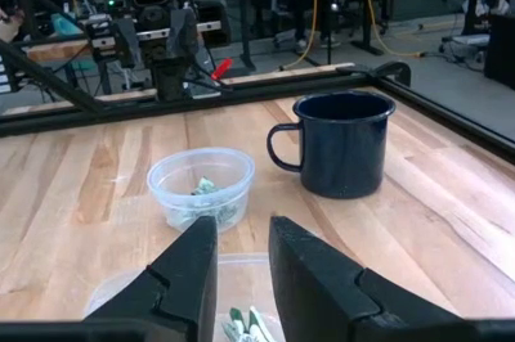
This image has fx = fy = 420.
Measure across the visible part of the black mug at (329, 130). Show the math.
Actual span ≈ 11.9 cm
Opposite edges: (318, 195), (336, 93)
Span in pixels = sqrt((336 - 318)^2 + (195 - 93)^2) = 104 px
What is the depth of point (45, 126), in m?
0.746
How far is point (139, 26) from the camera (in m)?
0.543
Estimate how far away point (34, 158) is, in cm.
63.5
